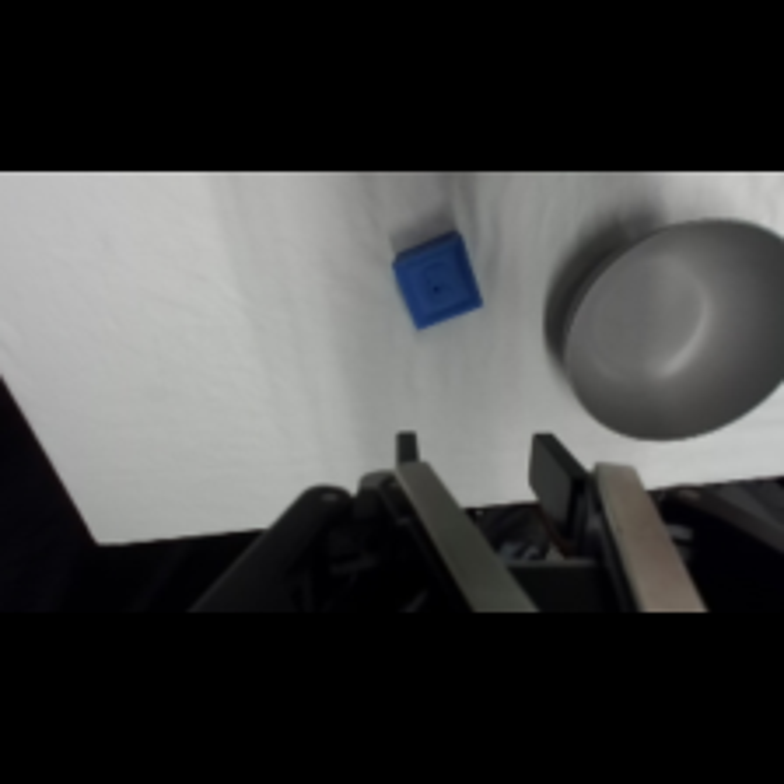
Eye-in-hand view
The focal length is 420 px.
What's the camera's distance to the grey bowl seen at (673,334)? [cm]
37.8 cm.
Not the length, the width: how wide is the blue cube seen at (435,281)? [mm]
56 mm.
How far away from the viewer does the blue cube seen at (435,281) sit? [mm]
326 mm.
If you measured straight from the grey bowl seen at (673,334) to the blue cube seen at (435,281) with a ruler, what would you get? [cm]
22.7 cm.
